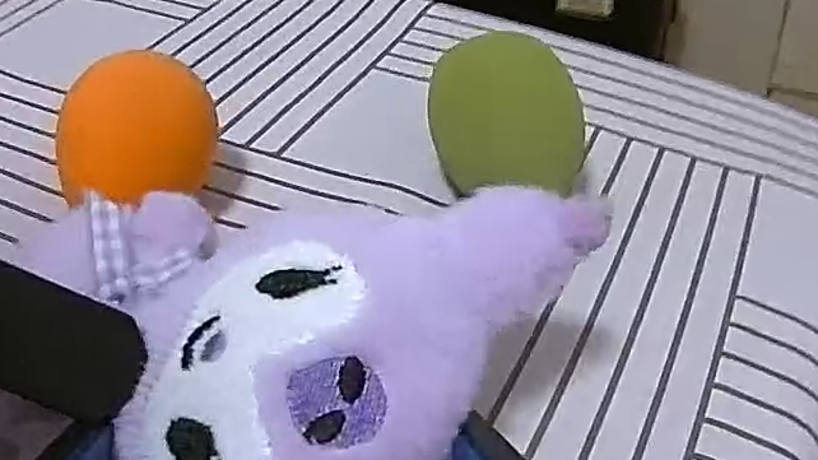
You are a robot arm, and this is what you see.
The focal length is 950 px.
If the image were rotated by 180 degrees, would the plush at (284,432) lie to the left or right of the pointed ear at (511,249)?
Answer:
right
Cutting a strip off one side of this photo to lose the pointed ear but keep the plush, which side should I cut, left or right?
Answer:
right
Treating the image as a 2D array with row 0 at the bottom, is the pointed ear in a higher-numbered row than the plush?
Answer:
yes
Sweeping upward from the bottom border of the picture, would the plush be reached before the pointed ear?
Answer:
yes
